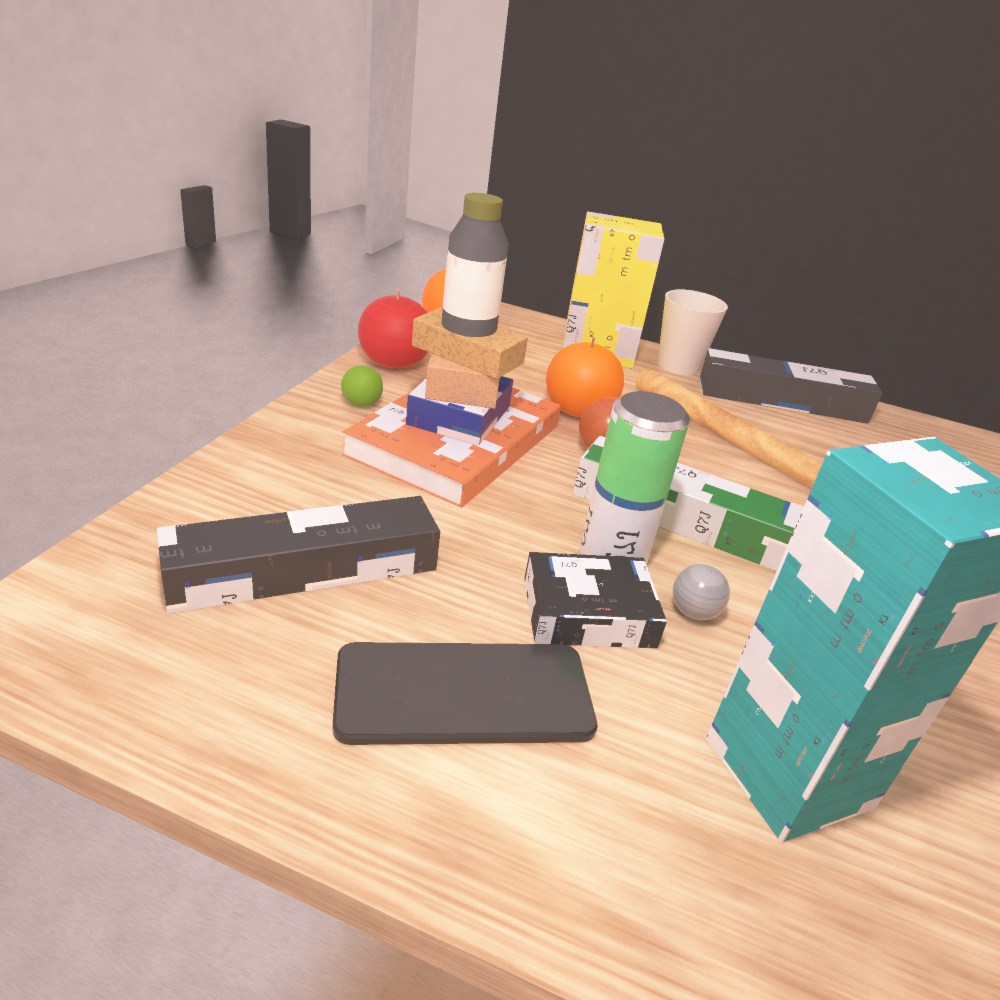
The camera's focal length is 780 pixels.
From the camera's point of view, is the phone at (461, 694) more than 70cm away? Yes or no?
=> No
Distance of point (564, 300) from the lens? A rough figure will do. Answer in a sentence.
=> The camera is 117cm from point (564, 300).
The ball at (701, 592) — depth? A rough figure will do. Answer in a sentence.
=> It's 54cm away.
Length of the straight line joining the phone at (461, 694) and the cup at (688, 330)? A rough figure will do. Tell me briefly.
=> About 57cm, straight-line.
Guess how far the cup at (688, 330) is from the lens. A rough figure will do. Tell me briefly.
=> 88cm.
